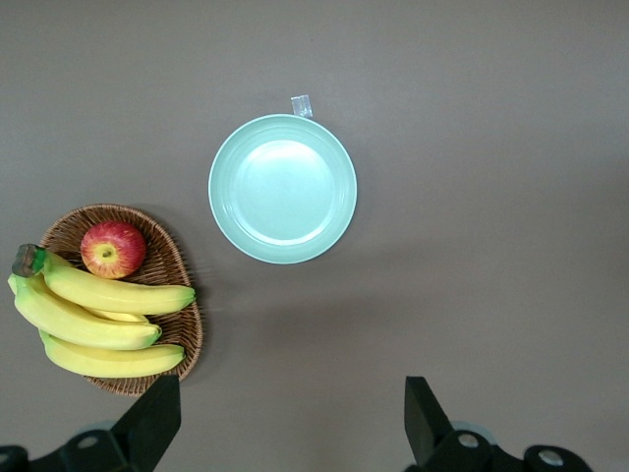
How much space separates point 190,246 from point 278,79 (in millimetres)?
260

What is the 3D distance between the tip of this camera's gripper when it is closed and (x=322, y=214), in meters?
0.376

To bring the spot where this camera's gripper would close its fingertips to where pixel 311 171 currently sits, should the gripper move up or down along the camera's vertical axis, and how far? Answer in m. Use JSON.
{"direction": "up", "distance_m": 0.156}

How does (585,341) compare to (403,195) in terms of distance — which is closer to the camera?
(403,195)

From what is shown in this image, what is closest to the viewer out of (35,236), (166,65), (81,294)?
(81,294)

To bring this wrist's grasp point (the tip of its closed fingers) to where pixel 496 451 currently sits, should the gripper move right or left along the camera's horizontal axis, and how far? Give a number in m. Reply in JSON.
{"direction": "right", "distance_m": 0.059}

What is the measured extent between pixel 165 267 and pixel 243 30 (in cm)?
33.6

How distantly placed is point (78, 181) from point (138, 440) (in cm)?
51.6

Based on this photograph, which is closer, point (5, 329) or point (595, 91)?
point (595, 91)

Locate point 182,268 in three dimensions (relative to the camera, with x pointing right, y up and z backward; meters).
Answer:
(-0.185, -0.039, -0.519)

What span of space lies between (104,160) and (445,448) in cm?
55.7

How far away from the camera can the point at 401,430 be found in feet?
1.931

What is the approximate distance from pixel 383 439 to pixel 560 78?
57.6 cm

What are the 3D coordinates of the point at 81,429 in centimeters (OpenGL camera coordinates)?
(-37.1, -29.7, -59.3)

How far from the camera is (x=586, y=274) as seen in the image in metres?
0.546

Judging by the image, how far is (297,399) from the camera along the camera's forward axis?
581 mm

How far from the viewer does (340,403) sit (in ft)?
1.909

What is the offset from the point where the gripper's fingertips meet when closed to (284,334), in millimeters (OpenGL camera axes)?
(-39, -77, -399)

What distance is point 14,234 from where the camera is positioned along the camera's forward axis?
21.24 inches

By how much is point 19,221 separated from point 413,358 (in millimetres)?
603

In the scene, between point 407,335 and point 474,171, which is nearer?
point 474,171

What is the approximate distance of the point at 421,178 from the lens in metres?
0.523

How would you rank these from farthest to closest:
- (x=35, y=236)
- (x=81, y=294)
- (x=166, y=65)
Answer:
(x=35, y=236) > (x=166, y=65) > (x=81, y=294)

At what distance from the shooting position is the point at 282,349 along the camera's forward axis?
0.567 m

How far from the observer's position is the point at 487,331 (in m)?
0.561

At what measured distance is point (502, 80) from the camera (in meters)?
0.501

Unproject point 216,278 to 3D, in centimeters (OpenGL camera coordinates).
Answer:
(-14.5, -5.6, -54.9)
